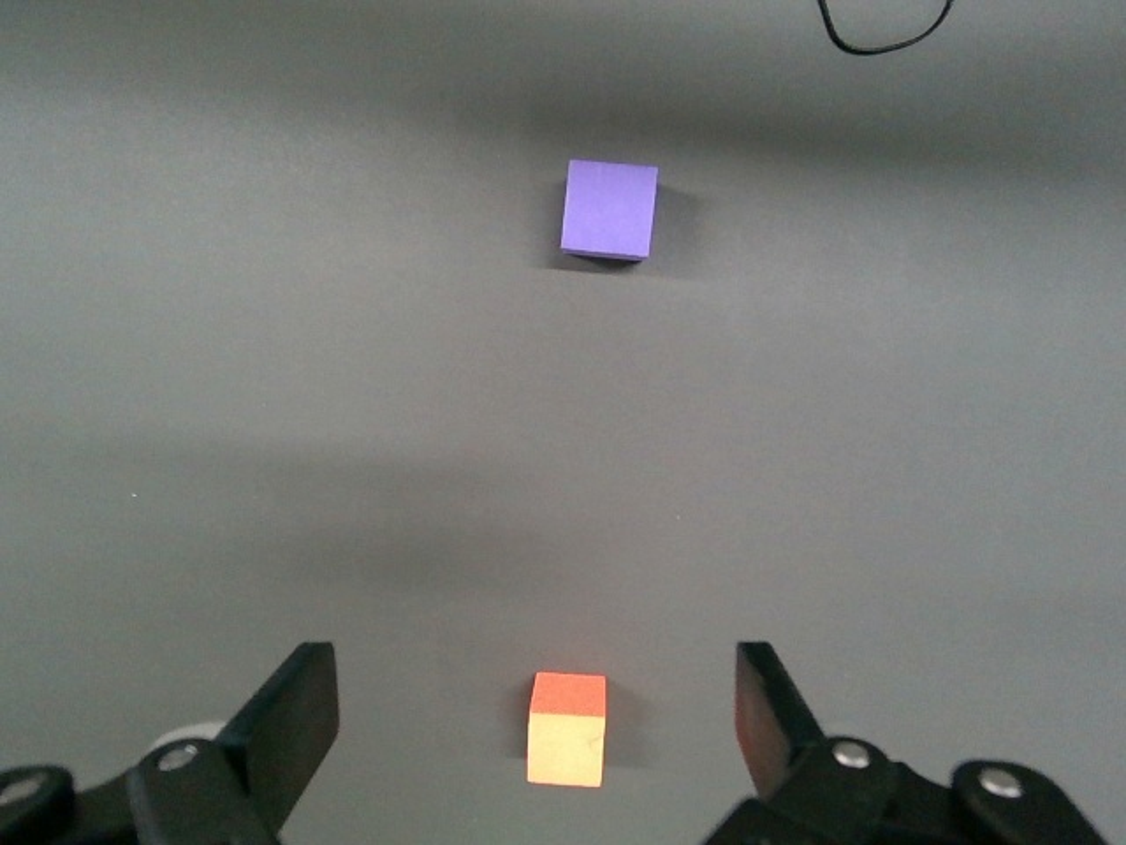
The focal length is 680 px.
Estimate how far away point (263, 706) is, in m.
0.122
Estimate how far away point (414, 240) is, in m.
0.533
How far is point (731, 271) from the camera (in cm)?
52.6
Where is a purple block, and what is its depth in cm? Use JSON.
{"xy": [611, 198], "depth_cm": 46.4}
